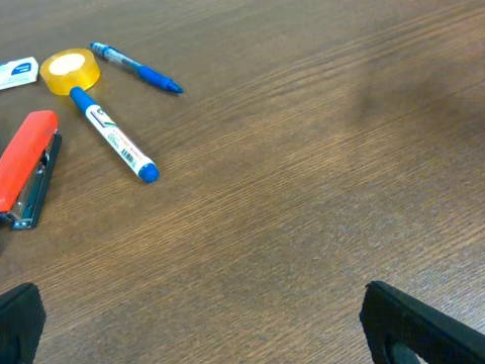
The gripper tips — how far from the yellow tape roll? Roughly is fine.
30 cm from the fingertips.
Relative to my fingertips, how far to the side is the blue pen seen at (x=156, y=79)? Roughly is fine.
Maybe 5 cm left.
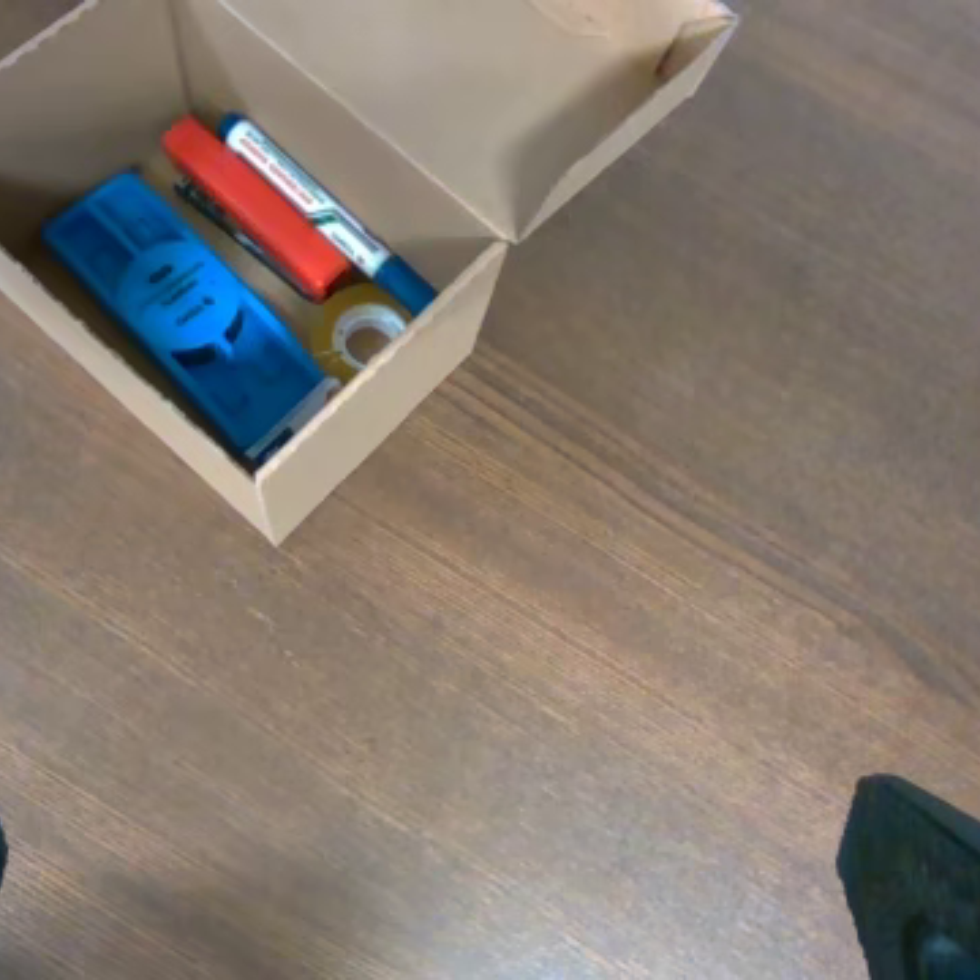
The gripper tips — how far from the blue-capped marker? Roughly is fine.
37 cm from the fingertips.
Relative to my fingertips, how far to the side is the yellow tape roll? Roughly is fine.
Maybe 3 cm left.
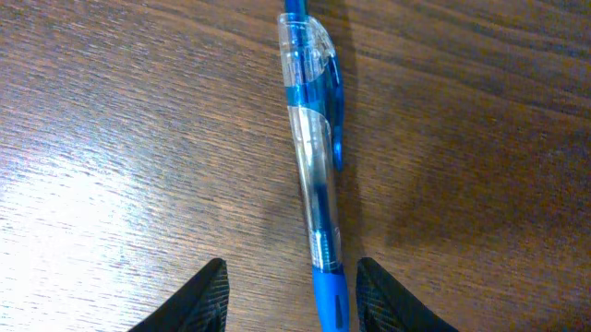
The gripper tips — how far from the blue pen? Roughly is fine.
6 cm from the fingertips.
